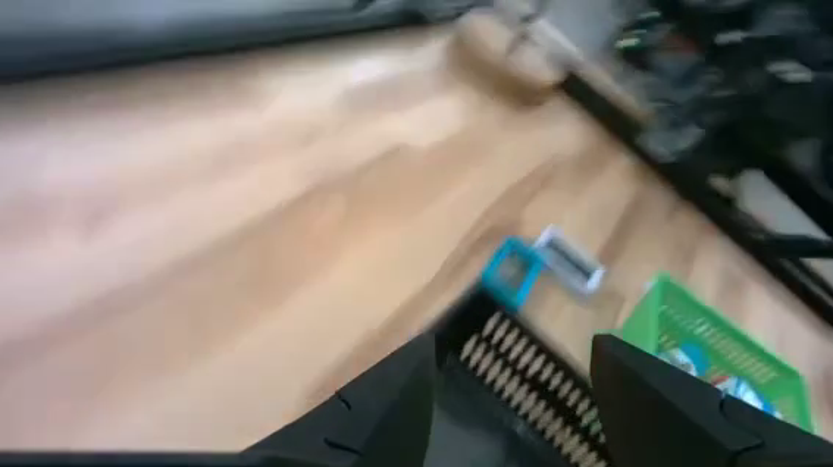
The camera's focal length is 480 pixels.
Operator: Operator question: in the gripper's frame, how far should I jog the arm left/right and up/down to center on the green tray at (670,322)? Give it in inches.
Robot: right 5.7 in, down 4.4 in
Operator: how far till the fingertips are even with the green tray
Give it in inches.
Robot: 9.6 in
